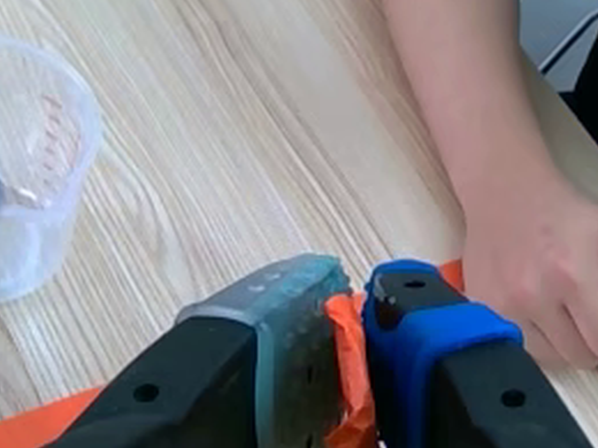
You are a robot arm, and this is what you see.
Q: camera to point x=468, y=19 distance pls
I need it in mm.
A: It's about 542 millimeters away.
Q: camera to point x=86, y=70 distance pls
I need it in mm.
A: It's about 514 millimeters away.
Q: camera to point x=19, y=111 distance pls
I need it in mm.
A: It's about 417 millimeters away.
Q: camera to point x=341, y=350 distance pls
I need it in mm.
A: It's about 120 millimeters away.
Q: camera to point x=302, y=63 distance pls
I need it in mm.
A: It's about 565 millimeters away.
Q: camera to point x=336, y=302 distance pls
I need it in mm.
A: It's about 121 millimeters away.
